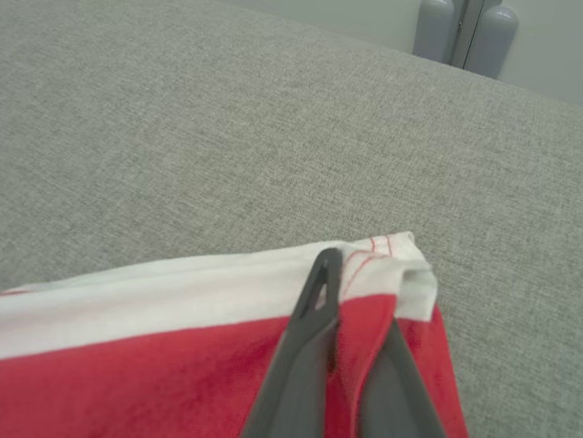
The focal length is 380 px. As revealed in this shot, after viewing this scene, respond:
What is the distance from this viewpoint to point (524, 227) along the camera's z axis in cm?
13.5

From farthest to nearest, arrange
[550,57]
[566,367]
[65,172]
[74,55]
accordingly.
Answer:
[550,57] → [74,55] → [65,172] → [566,367]

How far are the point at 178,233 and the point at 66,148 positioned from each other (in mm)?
74

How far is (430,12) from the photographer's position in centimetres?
42.4

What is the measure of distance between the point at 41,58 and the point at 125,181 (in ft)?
0.360

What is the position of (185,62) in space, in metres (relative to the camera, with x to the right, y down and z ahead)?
(-0.054, -0.079, 0.203)

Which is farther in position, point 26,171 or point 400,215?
point 26,171

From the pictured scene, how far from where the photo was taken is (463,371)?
0.113 m

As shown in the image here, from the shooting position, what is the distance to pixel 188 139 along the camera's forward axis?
0.174 m

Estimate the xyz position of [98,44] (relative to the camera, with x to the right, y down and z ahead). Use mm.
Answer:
(-105, -95, 219)

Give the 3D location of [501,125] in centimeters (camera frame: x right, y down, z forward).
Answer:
(9.4, -4.2, 16.6)

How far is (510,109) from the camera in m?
0.171

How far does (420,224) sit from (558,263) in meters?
0.050

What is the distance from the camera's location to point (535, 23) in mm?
381

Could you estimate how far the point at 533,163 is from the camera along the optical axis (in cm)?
15.2

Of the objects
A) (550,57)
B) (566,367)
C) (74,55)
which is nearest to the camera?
(566,367)

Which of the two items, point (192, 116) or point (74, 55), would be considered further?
point (74, 55)

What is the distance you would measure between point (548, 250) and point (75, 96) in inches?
8.66

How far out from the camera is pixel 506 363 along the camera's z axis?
112 mm

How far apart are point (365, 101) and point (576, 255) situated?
0.353 feet

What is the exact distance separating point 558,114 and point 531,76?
0.326 m

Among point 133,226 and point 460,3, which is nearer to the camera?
point 133,226

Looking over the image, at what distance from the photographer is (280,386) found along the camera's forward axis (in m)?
0.063
